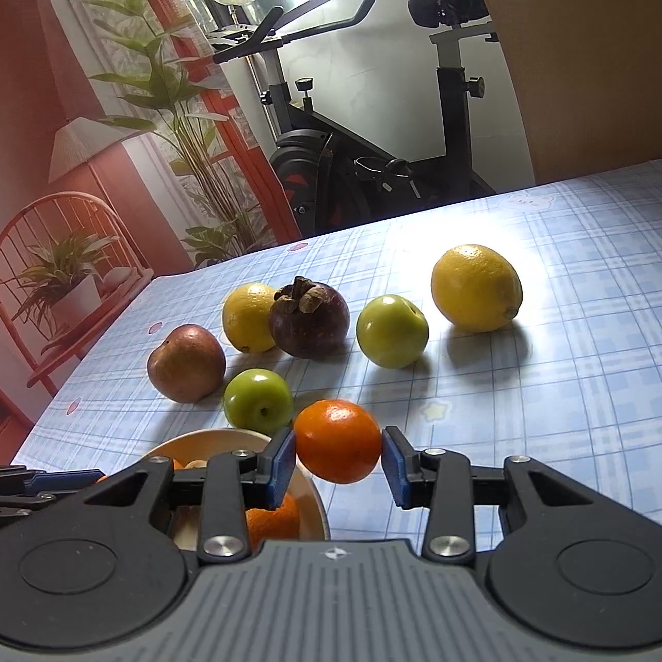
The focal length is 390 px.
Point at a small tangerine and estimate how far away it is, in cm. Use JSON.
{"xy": [337, 446], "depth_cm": 12.2}
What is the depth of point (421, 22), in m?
0.571
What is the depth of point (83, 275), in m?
0.813
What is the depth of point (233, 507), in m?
0.069
